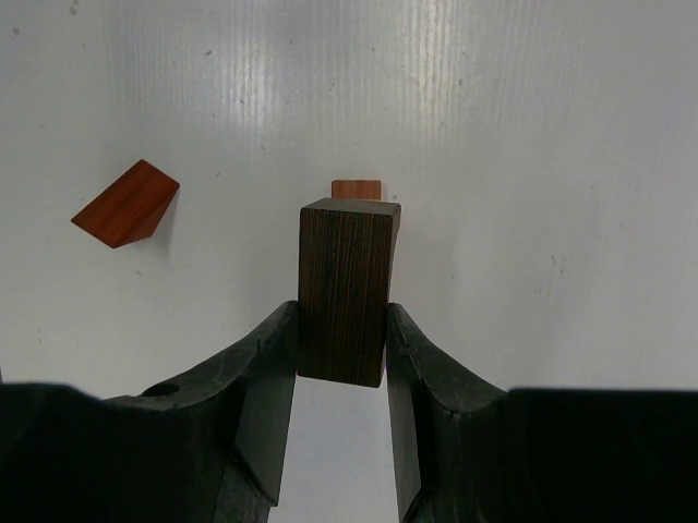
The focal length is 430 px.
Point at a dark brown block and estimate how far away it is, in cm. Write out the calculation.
Location: (347, 234)
Edge pixels: (299, 286), (387, 295)
Size in the image = sqrt((387 - 299)^2 + (295 - 286)^2) = 88 px
Physical size ≈ 2.9 cm
Depth = focal length * physical size / size in the image = 430 * 2.9 / 88 = 14.2 cm
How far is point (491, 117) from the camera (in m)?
0.258
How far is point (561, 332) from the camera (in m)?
0.286
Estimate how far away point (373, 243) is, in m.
0.136
